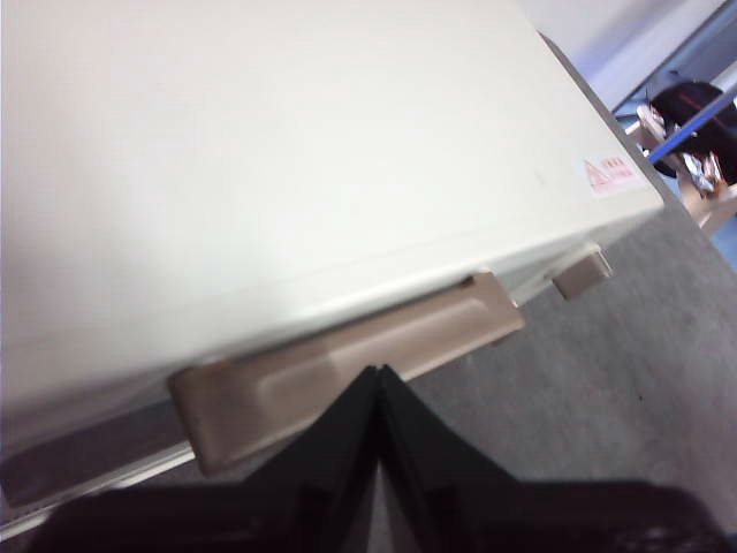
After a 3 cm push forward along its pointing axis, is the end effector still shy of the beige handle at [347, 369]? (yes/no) Yes
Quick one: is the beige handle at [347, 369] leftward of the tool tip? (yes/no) Yes
